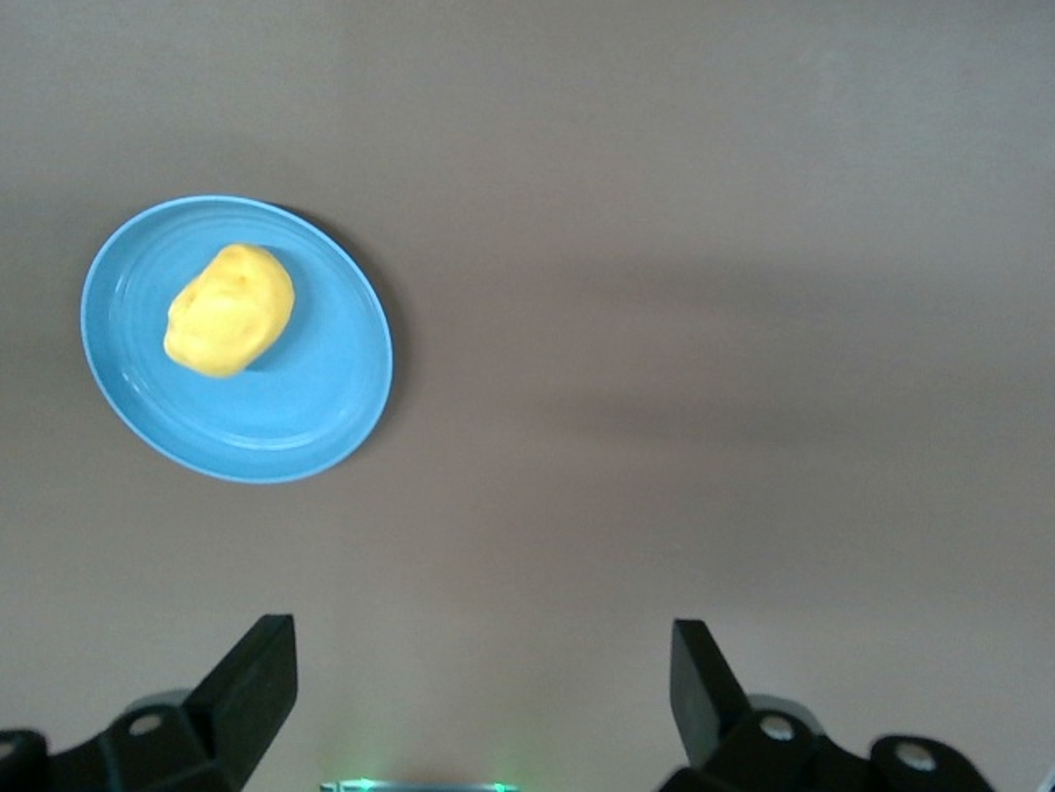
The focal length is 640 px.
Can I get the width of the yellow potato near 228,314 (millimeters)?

About 59 mm

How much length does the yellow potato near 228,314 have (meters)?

About 0.087 m

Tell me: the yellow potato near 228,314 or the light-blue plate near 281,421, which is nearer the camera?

The yellow potato

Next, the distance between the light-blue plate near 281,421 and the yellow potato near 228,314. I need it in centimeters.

About 10.1 cm

